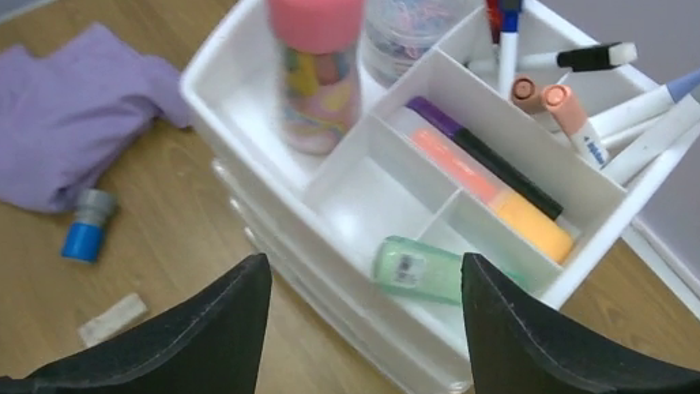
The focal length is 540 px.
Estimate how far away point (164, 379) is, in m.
0.078
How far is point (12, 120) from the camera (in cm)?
50.6
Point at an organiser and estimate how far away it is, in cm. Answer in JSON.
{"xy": [320, 214], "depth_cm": 28.8}
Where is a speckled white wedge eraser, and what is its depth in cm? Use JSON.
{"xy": [124, 308], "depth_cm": 45.9}
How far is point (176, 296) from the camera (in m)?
0.477
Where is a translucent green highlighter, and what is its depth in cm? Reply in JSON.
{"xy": [414, 269], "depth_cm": 25.1}
